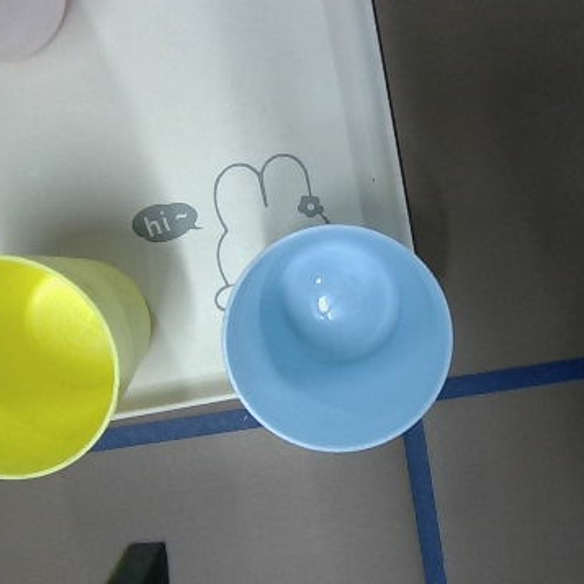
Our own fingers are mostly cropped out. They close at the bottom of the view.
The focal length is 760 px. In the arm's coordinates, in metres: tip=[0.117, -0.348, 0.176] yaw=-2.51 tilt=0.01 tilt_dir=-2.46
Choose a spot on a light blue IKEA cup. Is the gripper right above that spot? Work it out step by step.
Light blue IKEA cup: pixel (337, 324)
Going straight down, the gripper lands at: (383, 418)
Offset right in the image ≈ -0.015 m
Offset up in the image ≈ 0.021 m
Image right, in the arm's axes = (cos(yaw), sin(yaw)) = (cos(-2.51), sin(-2.51)) = (-0.807, -0.590)
Image up, in the arm's axes = (-sin(yaw), cos(yaw)) = (0.590, -0.807)
Move = offset right × image right + offset up × image up = -0.015 × (-0.807, -0.590) + 0.021 × (0.590, -0.807) = (0.024, -0.008) m
Goal = tip + move = (0.117, -0.348) + (0.024, -0.008) = (0.141, -0.356) m
Distance to move = √(0.024² + (-0.008)²) = 0.025 m
Lined up (within 0.02 m)? 0.025 ≥ 0.02, so no
